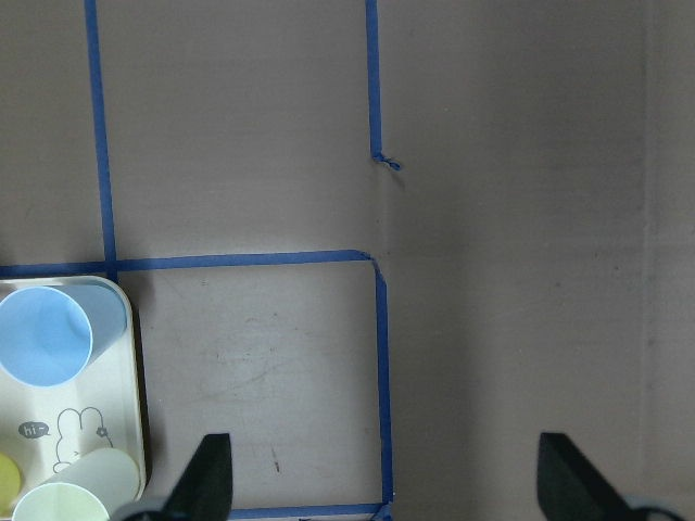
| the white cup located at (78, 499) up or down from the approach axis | Down. |
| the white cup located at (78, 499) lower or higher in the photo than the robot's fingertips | Lower. |
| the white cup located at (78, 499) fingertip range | 0.430 meters. |
